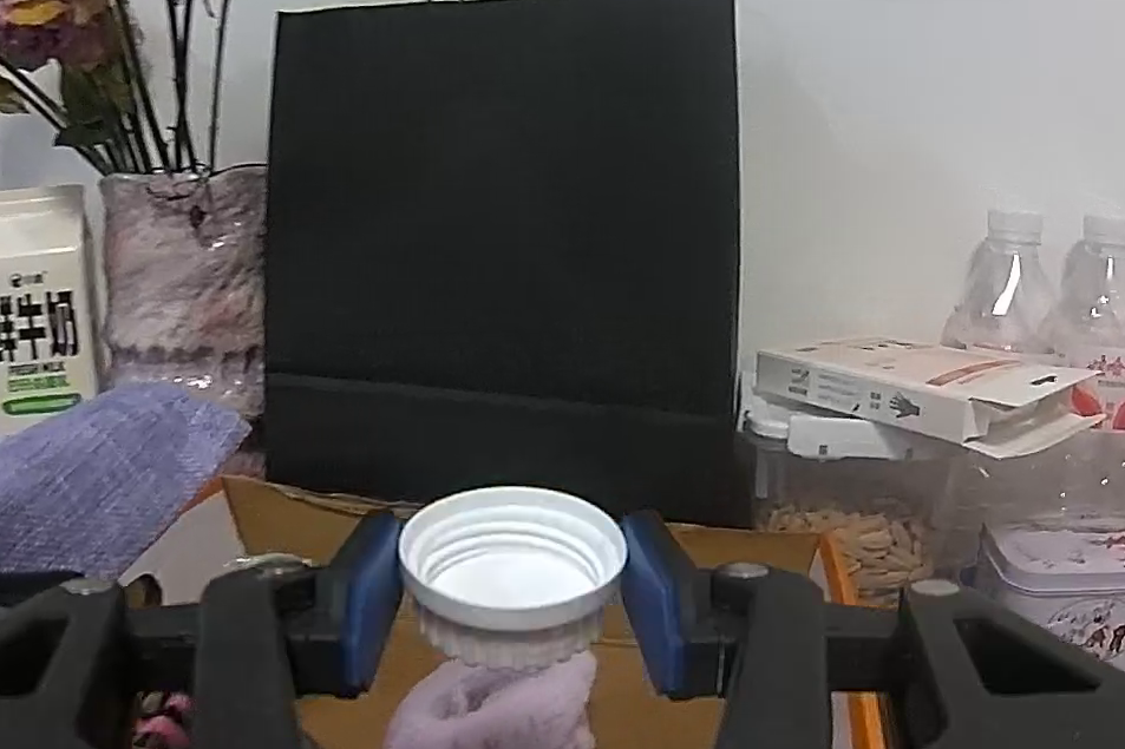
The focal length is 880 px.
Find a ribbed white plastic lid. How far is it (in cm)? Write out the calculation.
Location: (512, 572)
Edges: (400, 565), (617, 585)
Size in the image = √((617 − 400)² + (585 − 565)²) = 218 px
Real size ≈ 3.1 cm
Depth = focal length × real size / size in the image = 880 × 3.1 / 218 = 12.5 cm
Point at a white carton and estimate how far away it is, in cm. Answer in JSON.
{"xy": [34, 247], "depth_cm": 46.2}
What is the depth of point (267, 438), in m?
0.481
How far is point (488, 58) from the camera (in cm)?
41.7
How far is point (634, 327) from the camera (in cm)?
40.8
